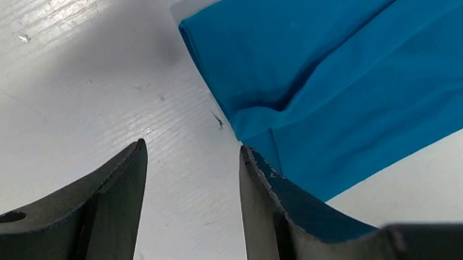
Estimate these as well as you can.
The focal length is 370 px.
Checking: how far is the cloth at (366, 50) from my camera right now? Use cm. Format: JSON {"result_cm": 22.7}
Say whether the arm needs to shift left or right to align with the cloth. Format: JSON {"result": "right"}
